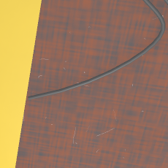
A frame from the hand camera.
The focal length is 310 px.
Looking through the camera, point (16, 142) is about 45.1 cm away.
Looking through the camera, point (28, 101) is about 42.7 cm away.
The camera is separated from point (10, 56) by 40.2 cm.
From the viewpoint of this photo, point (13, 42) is 39.6 cm away.
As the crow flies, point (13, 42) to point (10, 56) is 2.0 cm.
